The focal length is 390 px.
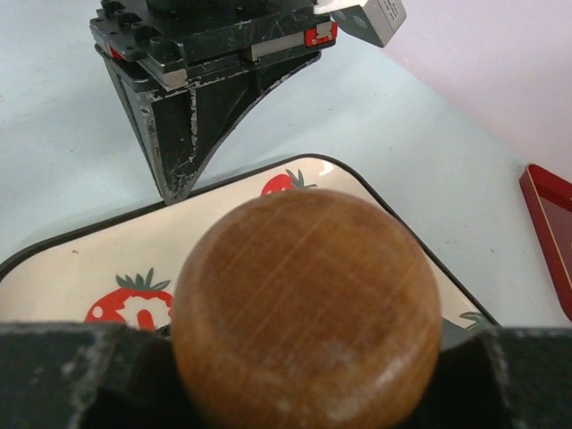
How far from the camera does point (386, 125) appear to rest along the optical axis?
43.1cm

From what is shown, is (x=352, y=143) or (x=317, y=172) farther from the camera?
(x=352, y=143)

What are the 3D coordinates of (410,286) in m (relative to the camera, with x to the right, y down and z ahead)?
(0.021, 0.012, 0.062)

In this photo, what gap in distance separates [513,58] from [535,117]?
0.284ft

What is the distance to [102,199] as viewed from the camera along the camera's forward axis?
24.1cm

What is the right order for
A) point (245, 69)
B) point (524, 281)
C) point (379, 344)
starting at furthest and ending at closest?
point (524, 281), point (245, 69), point (379, 344)

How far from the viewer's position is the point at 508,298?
32.5 centimetres

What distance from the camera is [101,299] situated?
20.2 cm

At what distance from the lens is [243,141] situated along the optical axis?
32.3cm

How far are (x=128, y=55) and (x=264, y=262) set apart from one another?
0.135 m

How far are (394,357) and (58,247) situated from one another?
20.7 cm

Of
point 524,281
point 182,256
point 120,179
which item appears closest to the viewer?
point 182,256

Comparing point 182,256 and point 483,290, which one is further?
point 483,290

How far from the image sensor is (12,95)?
0.873ft

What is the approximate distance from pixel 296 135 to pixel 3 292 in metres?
0.245

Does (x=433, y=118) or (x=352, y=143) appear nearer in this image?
(x=352, y=143)

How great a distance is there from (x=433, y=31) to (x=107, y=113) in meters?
0.438

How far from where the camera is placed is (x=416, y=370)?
0.056 meters

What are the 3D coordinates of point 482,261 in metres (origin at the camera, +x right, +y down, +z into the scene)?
(0.183, 0.044, 0.343)

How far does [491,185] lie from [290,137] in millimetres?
259

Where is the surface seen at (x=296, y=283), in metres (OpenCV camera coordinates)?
(0.002, 0.011, 0.061)

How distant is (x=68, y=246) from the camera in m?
0.213

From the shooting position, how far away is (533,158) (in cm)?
52.8
